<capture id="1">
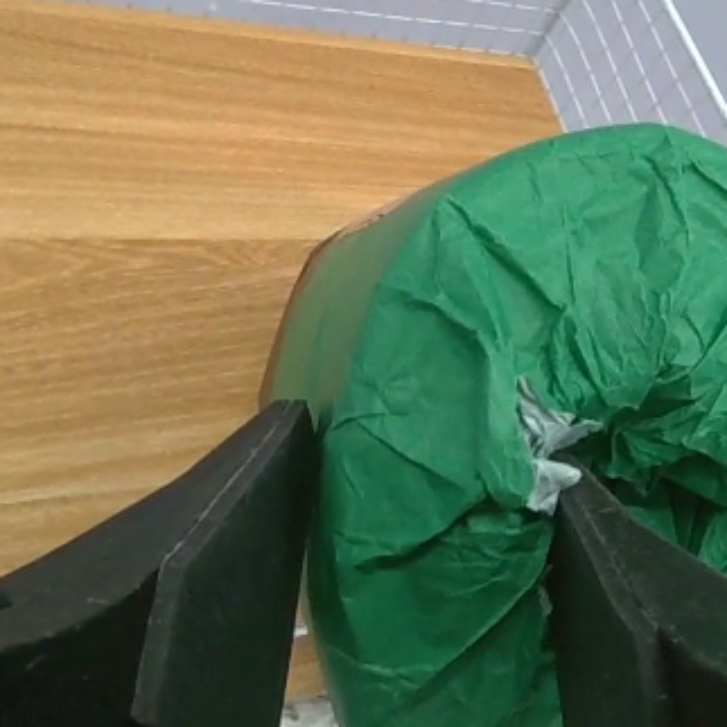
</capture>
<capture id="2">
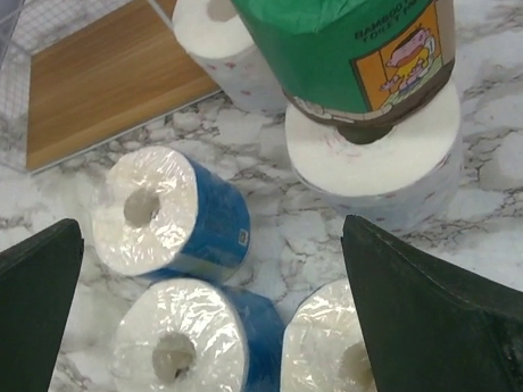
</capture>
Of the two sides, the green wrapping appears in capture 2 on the right.
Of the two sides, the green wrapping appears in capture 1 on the right.
